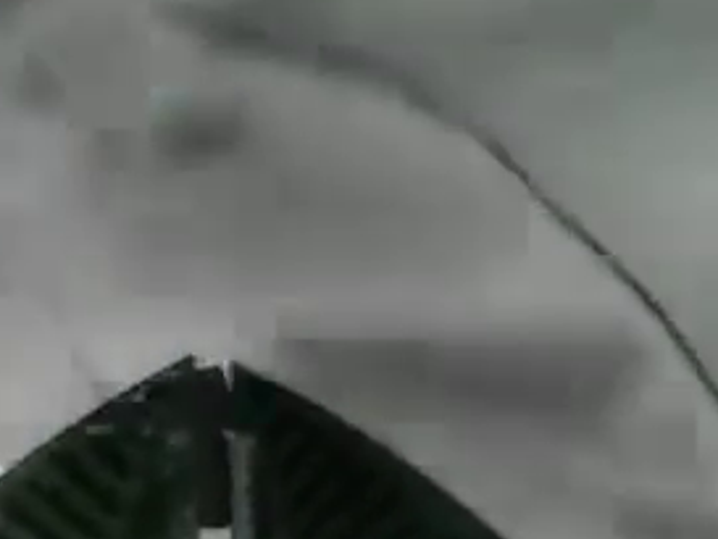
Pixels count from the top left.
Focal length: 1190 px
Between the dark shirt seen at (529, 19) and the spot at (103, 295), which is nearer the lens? The dark shirt seen at (529, 19).
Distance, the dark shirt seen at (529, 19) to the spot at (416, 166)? 1.7 cm.
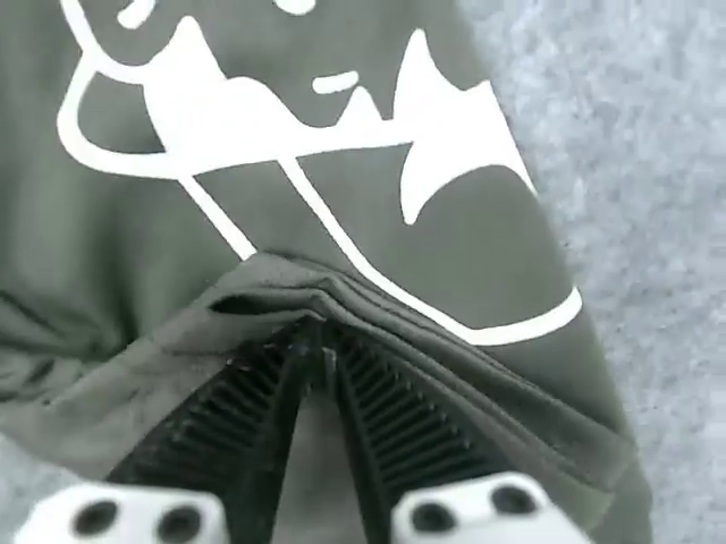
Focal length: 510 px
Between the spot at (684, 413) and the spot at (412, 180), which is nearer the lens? The spot at (412, 180).
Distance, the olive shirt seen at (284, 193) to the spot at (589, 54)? 6.9 cm.
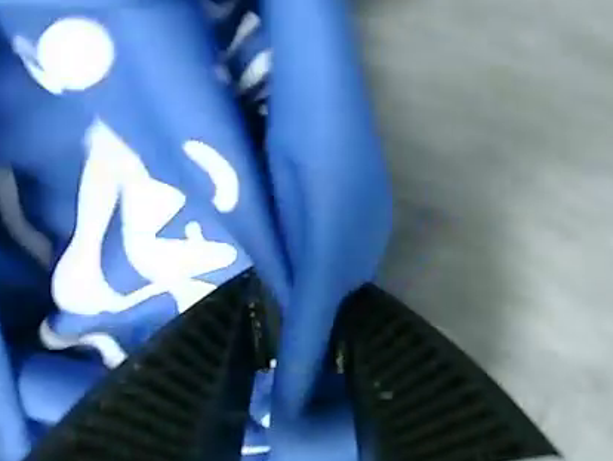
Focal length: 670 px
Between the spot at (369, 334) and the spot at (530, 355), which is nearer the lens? The spot at (369, 334).
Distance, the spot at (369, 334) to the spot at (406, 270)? 5.5 cm.
